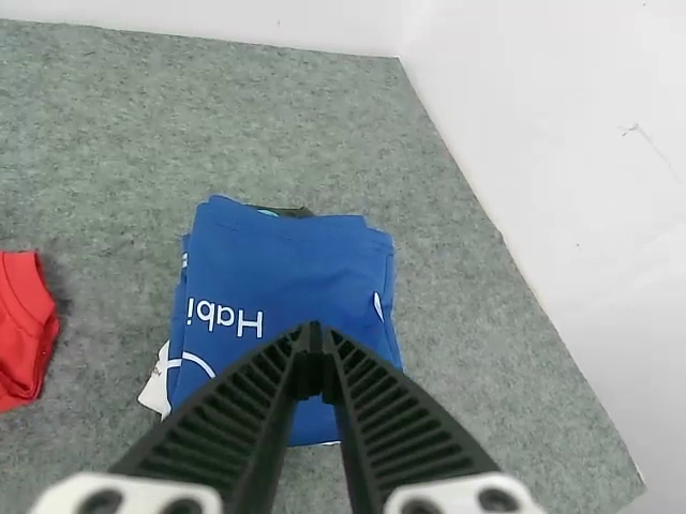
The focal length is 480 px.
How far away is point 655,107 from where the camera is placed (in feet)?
1.394

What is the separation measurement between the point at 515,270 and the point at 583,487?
228 millimetres

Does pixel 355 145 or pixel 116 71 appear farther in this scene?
pixel 355 145

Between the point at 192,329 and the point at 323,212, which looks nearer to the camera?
the point at 192,329

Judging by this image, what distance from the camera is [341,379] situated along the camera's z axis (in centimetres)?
11.1

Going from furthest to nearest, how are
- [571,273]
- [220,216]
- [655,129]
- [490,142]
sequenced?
[490,142] > [571,273] > [655,129] > [220,216]

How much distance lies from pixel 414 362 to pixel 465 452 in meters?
0.360

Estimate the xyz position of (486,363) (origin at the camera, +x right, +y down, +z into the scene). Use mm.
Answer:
(129, 103, 471)

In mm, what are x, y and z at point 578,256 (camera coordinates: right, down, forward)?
(235, -1, 507)

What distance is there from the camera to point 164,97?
474 mm

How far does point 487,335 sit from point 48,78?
1.559 feet

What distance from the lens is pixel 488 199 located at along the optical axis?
23.36 inches

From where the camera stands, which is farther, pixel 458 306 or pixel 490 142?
pixel 490 142

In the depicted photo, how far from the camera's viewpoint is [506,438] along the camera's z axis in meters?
0.436

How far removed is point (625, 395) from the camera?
0.486 meters

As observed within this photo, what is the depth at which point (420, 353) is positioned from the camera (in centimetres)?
44.5

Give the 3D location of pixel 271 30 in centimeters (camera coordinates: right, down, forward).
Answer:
(-9.7, -26.9, 57.4)

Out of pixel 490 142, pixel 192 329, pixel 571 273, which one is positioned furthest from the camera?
pixel 490 142

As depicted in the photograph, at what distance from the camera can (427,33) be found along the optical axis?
25.05 inches

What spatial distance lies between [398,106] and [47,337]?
474 mm

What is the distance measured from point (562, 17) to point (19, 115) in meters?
0.506

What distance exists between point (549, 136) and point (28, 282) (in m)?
0.485

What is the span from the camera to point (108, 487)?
7.1 cm
